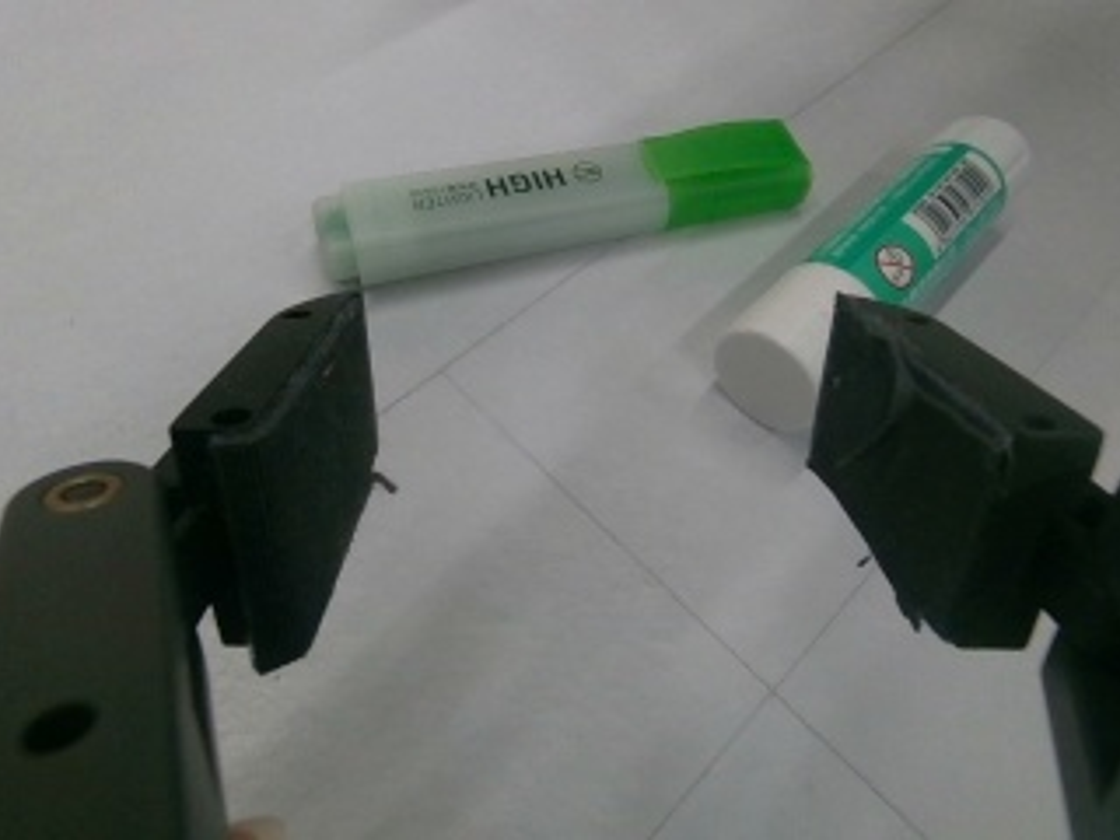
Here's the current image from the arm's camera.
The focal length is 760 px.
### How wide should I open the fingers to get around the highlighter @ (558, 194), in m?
0.022

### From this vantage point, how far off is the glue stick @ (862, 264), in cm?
15.5

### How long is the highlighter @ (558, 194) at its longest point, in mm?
119

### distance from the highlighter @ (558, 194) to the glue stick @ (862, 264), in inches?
2.7

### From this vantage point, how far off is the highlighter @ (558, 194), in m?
0.176

